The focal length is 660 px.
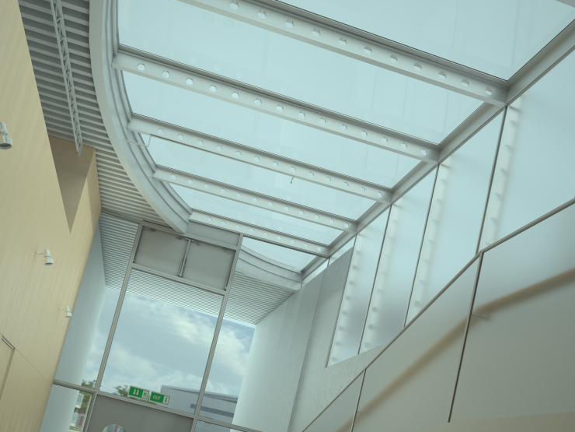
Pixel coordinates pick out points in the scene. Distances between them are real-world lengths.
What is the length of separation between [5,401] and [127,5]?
4834 mm

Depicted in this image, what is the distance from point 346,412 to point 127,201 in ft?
28.8

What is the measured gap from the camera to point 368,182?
37.3ft

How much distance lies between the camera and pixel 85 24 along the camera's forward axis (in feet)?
26.1

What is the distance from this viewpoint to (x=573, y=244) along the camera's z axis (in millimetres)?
2962

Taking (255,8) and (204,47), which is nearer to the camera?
(255,8)

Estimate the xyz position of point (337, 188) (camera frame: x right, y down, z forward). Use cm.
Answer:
(82, -40, 1130)

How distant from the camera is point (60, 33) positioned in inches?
324

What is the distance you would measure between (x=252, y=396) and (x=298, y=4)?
787 cm

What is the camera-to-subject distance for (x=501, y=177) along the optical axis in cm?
771

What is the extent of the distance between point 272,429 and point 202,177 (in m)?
5.07

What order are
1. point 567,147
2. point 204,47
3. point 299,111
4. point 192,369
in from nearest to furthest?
point 567,147 → point 204,47 → point 299,111 → point 192,369

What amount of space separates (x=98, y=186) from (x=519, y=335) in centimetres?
1033

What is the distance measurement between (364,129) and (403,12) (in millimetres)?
2322

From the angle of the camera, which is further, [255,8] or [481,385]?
[255,8]

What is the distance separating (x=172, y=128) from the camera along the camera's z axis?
10.9 meters

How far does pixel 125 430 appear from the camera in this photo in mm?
12368

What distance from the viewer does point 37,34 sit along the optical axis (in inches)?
330

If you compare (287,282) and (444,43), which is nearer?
(444,43)

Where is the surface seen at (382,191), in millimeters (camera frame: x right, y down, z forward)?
(1576, -363, 11473)

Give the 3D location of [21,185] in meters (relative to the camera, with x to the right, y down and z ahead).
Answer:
(-2.54, -0.26, 6.71)

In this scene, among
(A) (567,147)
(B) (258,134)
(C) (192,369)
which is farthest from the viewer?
(C) (192,369)

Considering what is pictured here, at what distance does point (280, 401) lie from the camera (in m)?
13.3
